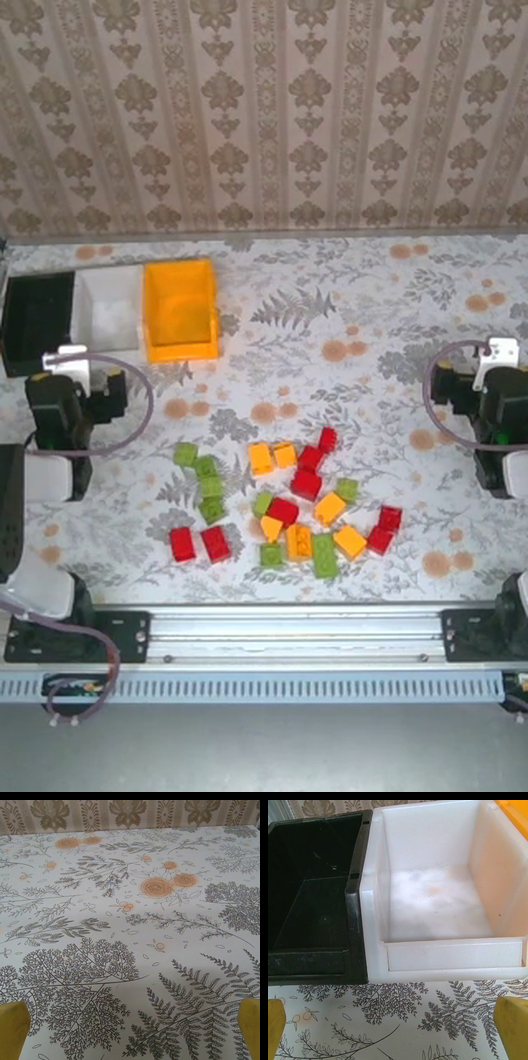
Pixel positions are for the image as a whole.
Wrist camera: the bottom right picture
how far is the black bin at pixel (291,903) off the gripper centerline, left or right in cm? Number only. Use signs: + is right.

-11.8

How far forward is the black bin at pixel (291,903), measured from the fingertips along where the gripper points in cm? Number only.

17.8

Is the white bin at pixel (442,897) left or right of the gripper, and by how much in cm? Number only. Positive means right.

6.3

